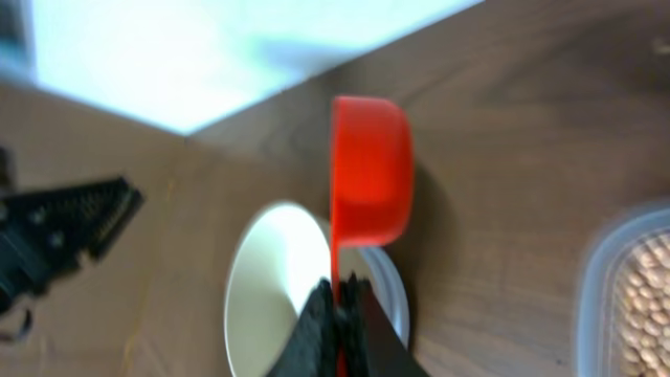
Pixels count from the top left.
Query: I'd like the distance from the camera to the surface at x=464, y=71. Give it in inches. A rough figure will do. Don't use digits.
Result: Thirteen inches
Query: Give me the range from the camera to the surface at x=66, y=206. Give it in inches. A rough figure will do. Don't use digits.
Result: Ten inches
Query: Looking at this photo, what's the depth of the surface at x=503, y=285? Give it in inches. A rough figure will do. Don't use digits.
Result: Ten inches
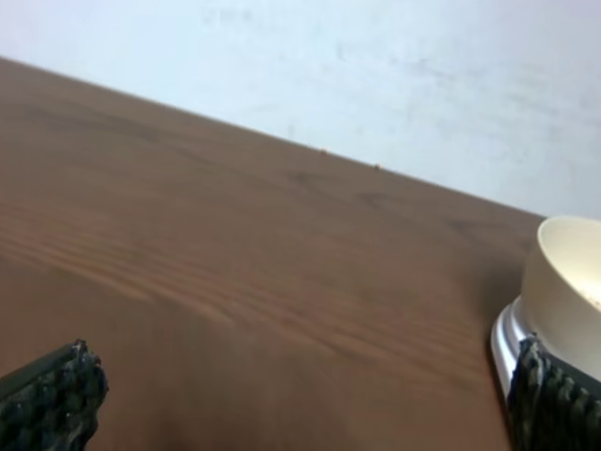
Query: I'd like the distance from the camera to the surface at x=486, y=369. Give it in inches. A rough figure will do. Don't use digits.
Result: Thirteen inches
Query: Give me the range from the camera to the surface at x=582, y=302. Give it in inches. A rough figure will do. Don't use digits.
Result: Ten inches
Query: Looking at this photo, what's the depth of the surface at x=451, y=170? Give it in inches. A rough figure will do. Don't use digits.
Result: Twenty-four inches
